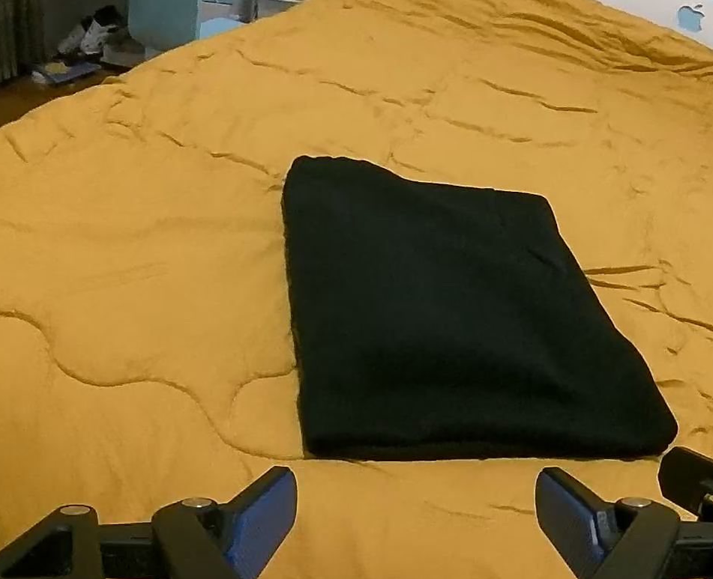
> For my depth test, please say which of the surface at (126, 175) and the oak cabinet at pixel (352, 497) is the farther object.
No oak cabinet in view
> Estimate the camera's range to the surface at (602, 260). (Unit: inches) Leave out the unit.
24.0
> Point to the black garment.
(450, 309)
